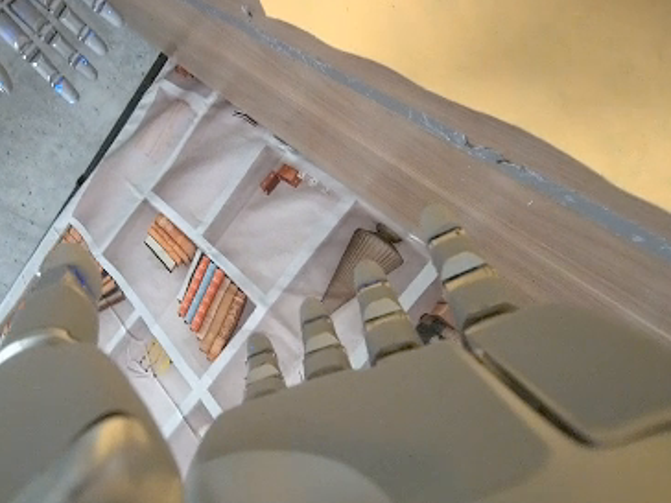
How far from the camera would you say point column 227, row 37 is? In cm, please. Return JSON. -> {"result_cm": 48.6}
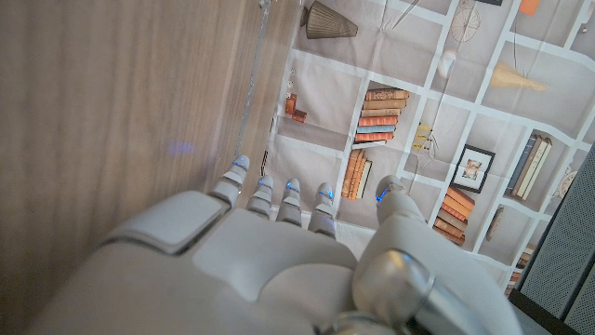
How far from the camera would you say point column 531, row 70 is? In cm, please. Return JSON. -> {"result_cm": 51.2}
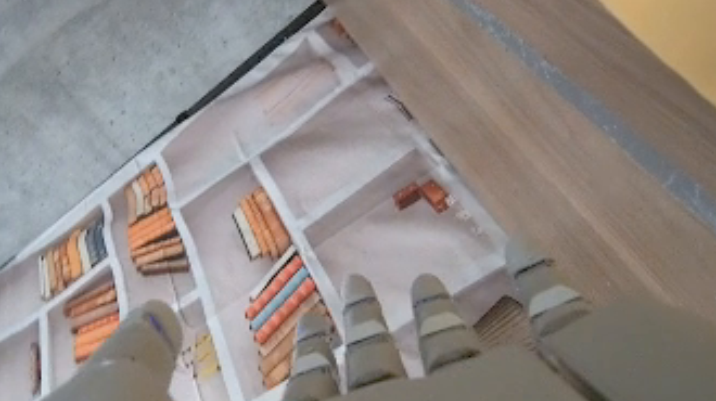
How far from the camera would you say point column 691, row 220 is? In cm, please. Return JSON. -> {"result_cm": 27.7}
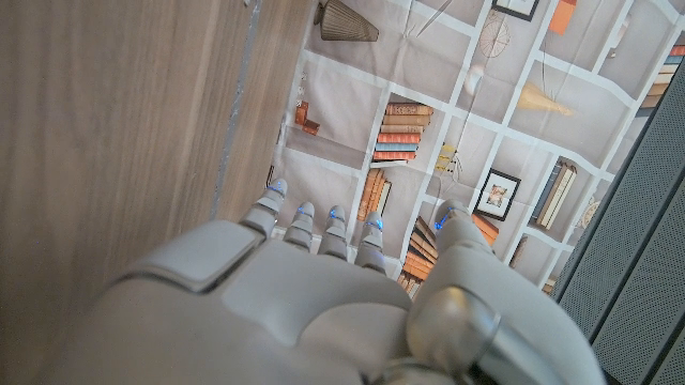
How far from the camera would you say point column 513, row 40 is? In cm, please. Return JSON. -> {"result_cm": 51.9}
